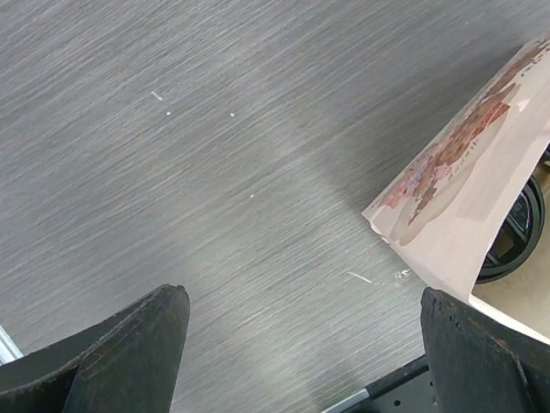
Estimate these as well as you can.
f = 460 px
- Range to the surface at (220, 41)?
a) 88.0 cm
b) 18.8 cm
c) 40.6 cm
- c) 40.6 cm
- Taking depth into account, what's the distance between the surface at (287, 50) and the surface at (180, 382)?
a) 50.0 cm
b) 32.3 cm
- b) 32.3 cm
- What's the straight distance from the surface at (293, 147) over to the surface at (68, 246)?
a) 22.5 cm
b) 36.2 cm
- a) 22.5 cm
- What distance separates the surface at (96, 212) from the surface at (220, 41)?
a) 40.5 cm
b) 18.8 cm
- b) 18.8 cm
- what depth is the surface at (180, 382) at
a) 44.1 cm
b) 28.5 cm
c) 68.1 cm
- a) 44.1 cm
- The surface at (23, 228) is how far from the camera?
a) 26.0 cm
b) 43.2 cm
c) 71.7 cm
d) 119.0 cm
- b) 43.2 cm
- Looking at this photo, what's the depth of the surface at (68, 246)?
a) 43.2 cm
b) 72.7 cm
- a) 43.2 cm
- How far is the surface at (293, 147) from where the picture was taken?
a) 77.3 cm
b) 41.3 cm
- b) 41.3 cm
